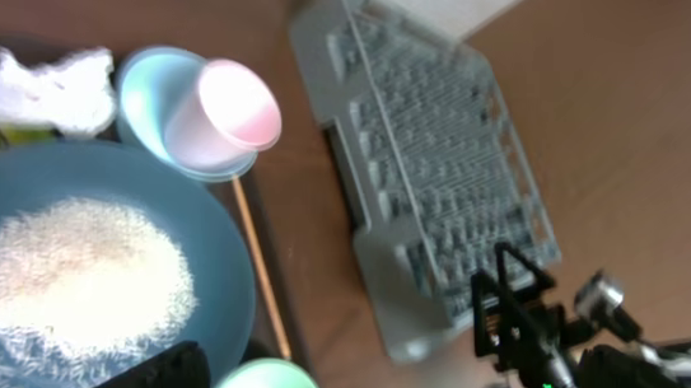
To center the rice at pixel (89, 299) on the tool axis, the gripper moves 22cm left and 11cm down.
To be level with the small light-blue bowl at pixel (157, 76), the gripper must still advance 31cm.
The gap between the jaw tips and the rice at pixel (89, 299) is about 29cm.
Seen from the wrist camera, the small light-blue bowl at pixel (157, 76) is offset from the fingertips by 21cm left.
